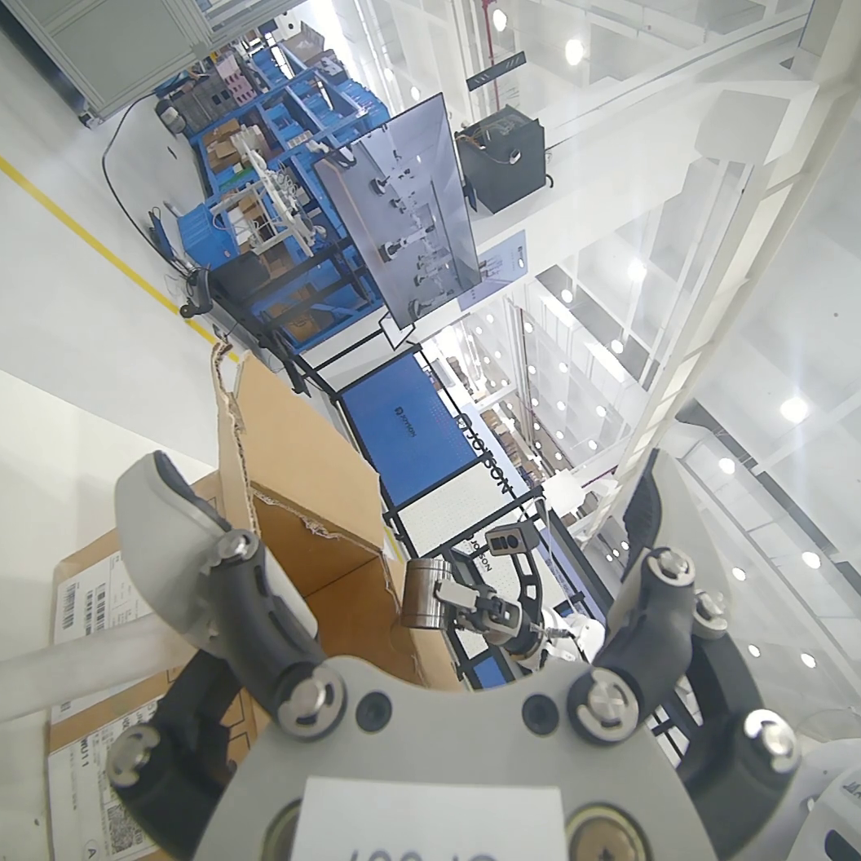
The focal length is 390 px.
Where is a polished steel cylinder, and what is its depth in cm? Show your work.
Location: (421, 611)
Opposite edges: (426, 558), (426, 629)
Apparent span = 629 - 558 = 71 px
Real span ≈ 7.4 cm
Distance = focal length * real span / apparent span = 390 * 7.4 / 71 = 40.6 cm
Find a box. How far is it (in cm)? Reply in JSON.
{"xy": [291, 479], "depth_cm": 36.0}
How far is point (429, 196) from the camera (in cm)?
252.5
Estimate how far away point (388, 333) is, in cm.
358.8
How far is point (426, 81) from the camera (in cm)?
517.5
